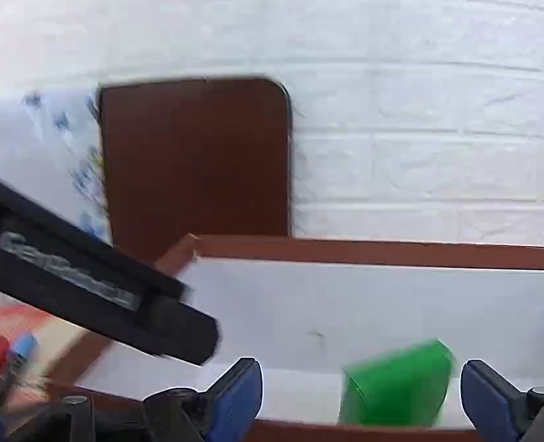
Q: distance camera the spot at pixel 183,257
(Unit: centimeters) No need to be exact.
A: 32 cm
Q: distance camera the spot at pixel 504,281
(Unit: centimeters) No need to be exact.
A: 30 cm
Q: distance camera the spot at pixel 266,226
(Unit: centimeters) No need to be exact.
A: 50 cm
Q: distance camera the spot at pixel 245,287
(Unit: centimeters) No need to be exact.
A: 33 cm
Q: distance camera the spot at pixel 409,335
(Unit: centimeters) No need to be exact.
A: 31 cm
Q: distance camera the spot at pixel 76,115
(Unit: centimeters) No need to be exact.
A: 50 cm
